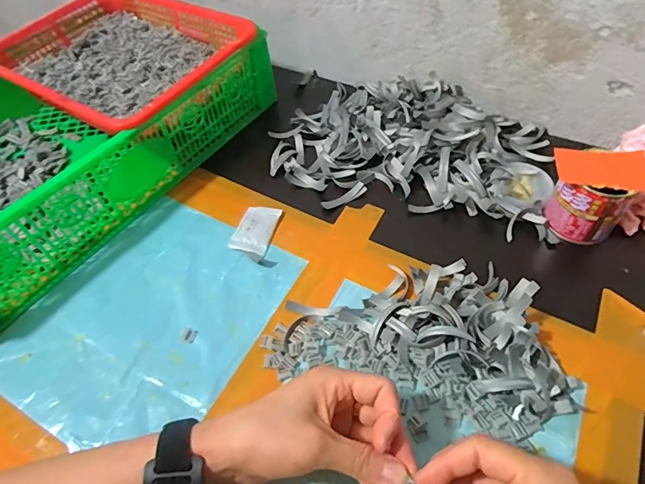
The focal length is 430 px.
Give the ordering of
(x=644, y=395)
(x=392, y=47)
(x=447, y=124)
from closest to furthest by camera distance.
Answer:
1. (x=644, y=395)
2. (x=447, y=124)
3. (x=392, y=47)

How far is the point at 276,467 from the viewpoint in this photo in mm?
258

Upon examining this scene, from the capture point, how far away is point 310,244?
0.455m

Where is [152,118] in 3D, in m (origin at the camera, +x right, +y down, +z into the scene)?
(-0.178, -0.129, 0.446)

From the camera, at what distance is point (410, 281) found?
412mm

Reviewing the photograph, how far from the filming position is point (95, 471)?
27.1 centimetres

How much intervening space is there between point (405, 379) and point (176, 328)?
211 mm

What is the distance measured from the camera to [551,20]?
1.498 feet

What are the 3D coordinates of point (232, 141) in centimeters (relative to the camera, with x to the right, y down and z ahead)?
(-11.9, -13.2, 56.4)

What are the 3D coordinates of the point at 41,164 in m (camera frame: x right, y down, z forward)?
(-0.342, -0.094, 0.521)

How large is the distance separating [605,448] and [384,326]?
0.183 meters

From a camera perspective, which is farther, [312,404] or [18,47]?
[18,47]

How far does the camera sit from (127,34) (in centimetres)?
60.7

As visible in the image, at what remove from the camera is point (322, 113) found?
1.897 feet

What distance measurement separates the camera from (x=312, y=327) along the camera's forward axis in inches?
15.27

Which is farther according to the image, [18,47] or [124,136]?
[18,47]

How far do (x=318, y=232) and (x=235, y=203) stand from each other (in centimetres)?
11.0

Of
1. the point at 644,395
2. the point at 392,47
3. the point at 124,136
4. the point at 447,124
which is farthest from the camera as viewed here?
the point at 392,47

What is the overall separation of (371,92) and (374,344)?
0.372 metres

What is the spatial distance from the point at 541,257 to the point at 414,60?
0.298m

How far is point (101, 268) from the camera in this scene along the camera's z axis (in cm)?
45.0

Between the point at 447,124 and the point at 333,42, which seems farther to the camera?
the point at 333,42

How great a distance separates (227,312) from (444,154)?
29.5 cm
